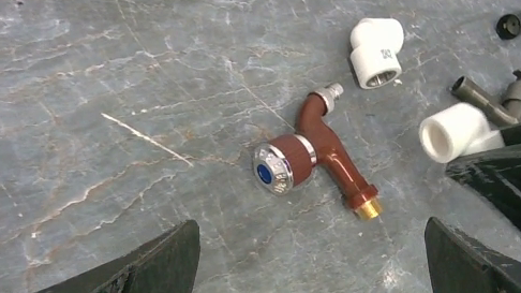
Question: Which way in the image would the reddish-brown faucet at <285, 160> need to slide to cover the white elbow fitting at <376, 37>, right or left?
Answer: Right.

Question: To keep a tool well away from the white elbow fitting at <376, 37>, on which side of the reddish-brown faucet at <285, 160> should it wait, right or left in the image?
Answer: Left.

